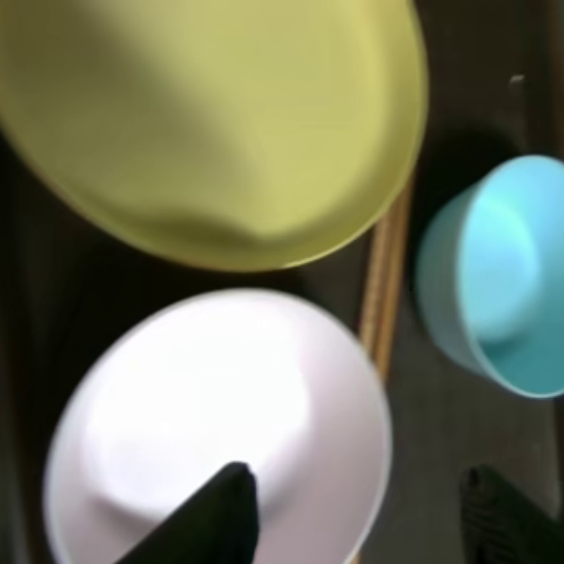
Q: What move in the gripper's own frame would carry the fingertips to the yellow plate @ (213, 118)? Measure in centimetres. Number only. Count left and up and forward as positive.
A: [6.0, 4.1, 16.9]
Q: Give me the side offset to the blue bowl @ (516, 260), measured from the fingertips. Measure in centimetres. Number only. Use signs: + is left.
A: -9.5
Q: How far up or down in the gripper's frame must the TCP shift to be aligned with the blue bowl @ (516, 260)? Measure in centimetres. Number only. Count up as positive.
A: -4.7
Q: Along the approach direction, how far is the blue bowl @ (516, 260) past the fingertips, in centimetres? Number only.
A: 22.8
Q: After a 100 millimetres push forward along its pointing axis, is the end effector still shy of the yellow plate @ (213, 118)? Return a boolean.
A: true
